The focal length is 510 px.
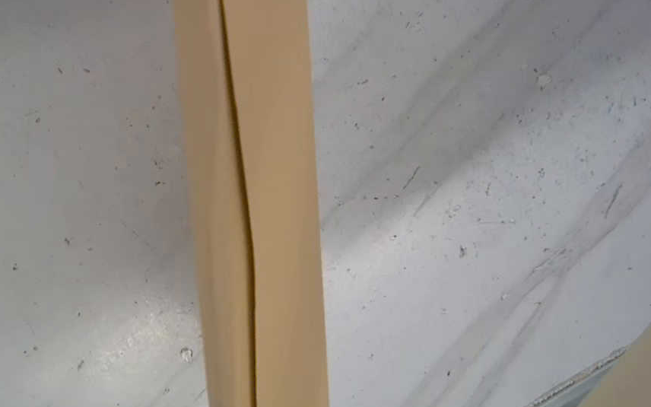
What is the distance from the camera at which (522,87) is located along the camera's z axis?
0.307 meters

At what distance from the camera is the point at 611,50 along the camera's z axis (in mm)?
330

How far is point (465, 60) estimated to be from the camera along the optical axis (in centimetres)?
28.6

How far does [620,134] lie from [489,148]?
0.308 ft

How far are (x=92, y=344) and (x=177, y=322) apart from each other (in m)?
0.041

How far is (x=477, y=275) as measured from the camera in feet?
1.059

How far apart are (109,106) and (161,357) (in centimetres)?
11.5

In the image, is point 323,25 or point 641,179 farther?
point 641,179

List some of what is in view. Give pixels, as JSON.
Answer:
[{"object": "envelope", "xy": [260, 137]}]

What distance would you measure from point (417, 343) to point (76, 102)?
223mm

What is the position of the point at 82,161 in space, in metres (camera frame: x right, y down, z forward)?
(-0.105, -0.017, 0.204)

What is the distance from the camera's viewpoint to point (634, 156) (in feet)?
1.175

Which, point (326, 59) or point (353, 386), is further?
point (353, 386)

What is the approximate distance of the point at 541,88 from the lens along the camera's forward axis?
31.3 centimetres

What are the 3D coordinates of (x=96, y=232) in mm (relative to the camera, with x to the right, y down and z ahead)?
(-102, 12, 212)

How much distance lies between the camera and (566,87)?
0.321m

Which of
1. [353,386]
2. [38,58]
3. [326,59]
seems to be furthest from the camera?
[353,386]

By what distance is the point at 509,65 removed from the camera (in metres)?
0.300
